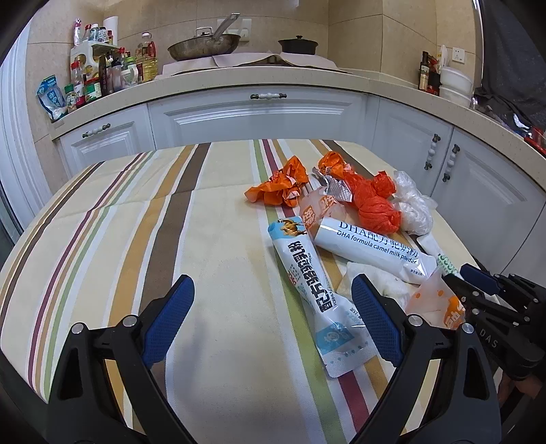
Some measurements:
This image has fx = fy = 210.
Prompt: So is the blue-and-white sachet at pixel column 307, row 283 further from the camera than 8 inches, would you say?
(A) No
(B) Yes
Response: A

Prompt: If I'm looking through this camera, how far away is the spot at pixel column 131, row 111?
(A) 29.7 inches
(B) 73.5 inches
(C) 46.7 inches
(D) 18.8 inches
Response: D

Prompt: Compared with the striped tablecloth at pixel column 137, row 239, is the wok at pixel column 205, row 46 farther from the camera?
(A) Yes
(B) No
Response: A

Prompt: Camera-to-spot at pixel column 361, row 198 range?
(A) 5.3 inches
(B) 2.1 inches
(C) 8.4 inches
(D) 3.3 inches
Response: C

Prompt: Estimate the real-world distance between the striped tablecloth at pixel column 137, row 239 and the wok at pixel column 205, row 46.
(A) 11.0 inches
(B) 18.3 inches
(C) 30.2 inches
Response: C

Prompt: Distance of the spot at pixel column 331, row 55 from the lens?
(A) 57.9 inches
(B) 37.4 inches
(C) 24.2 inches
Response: B

